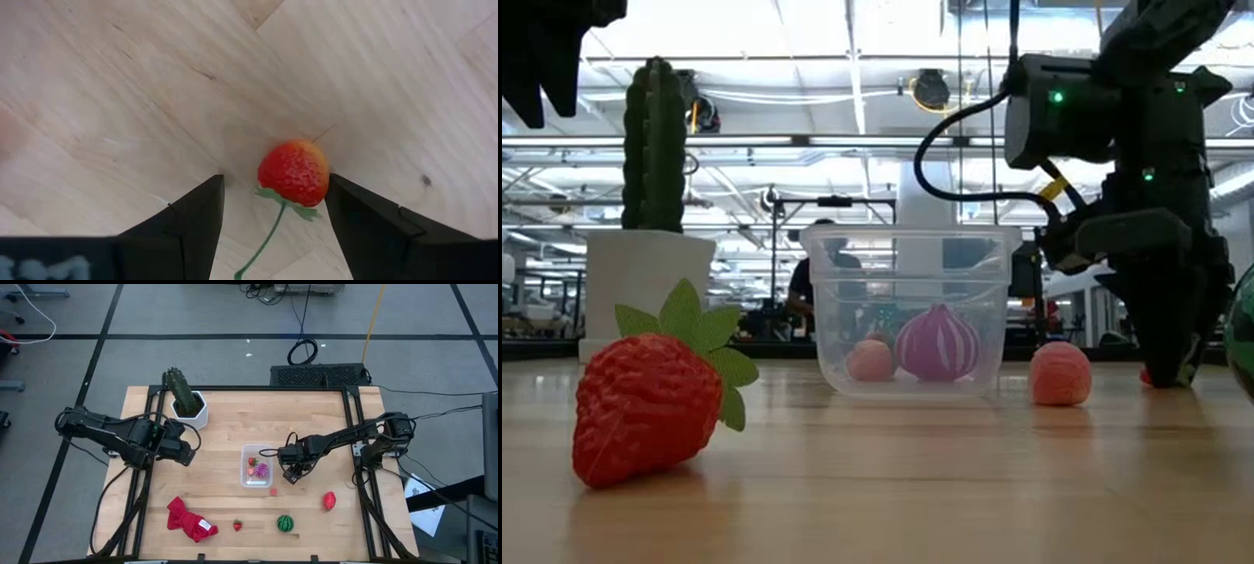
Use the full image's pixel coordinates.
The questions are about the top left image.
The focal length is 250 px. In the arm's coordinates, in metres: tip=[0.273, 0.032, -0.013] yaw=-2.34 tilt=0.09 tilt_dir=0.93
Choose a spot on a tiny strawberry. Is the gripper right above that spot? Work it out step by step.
Tiny strawberry: pixel (294, 171)
Where the gripper would land: (274, 184)
Offset right in the picture: about 0.007 m
Offset up in the picture: about 0.014 m
Picture right, in the arm's axes = (cos(yaw), sin(yaw)) = (cos(-2.34), sin(-2.34)) = (-0.696, -0.718)
Picture up, in the arm's axes = (-sin(yaw), cos(yaw)) = (0.718, -0.696)
Move = offset right * picture right + offset up * picture up = 0.007 * (-0.696, -0.718) + 0.014 * (0.718, -0.696) = (0.005, -0.015) m
New position = tip + move = (0.273, 0.032) + (0.005, -0.015) = (0.278, 0.017) m
Length of the move = sqrt(0.005^2 + (-0.015)^2) = 0.016 m
Lined up (within 0.02 m)? 0.016 < 0.02, so yes
